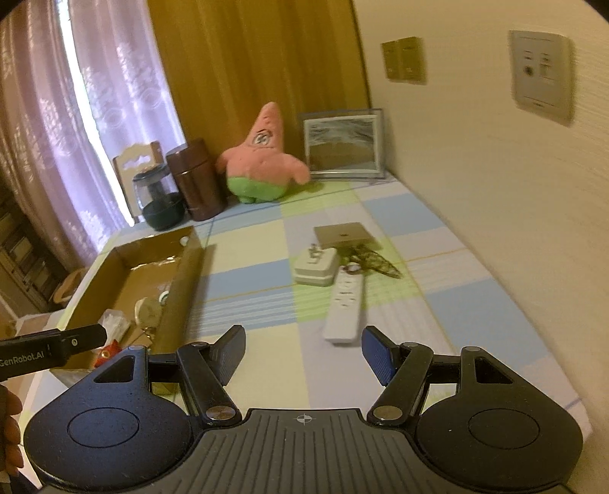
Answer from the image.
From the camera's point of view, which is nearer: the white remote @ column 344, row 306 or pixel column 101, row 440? pixel column 101, row 440
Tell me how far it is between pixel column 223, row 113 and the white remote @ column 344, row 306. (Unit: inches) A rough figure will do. 23 in
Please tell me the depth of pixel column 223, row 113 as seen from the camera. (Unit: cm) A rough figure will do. 63 cm
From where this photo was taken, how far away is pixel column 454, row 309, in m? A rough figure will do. 0.33 m
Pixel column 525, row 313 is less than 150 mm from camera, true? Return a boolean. false
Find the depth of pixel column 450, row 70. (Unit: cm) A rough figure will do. 30 cm
